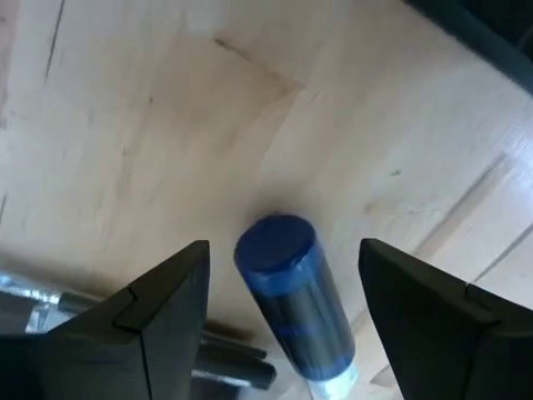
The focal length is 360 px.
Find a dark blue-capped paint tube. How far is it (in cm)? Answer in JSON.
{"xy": [294, 291], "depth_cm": 13.1}
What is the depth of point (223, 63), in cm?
12.1
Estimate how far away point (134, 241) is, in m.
0.16
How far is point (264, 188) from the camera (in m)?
0.15
